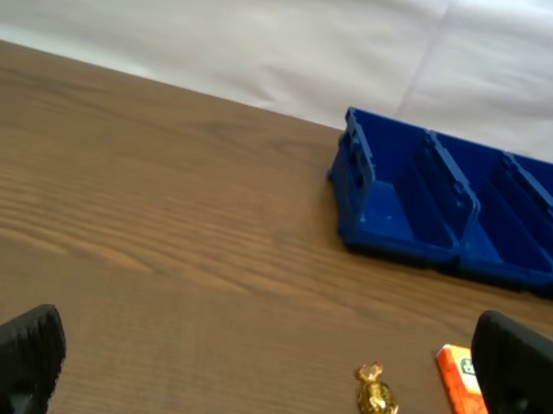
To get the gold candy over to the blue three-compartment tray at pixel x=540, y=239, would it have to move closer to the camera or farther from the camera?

farther

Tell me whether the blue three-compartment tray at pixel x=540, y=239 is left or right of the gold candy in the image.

right

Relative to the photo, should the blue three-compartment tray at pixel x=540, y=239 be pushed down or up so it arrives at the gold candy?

down

